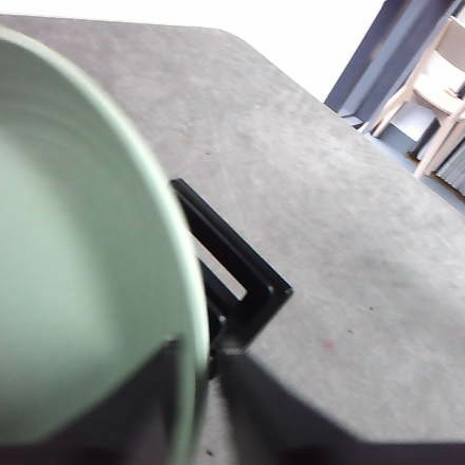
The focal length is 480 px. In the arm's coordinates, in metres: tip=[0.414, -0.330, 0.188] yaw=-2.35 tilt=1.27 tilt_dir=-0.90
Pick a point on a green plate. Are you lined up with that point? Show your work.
Green plate: at (28, 269)
Where the gripper would land if it went straight down: (201, 352)
Error right in the image ~ -0.053 m
Error up in the image ~ 0.031 m
Image right, in the arm's axes = (cos(yaw), sin(yaw)) = (cos(-2.35), sin(-2.35)) = (-0.703, -0.711)
Image up, in the arm's axes = (-sin(yaw), cos(yaw)) = (0.711, -0.703)
Move = error right * image right + error up * image up = -0.053 * (-0.703, -0.711) + 0.031 * (0.711, -0.703) = (0.059, 0.016) m
Goal = tip + move = (0.414, -0.330) + (0.059, 0.016) = (0.473, -0.314) m
Length of the move = sqrt(0.059**2 + 0.016**2) = 0.061 m
Lined up (within 0.02 m)? 0.061 >= 0.02, so no
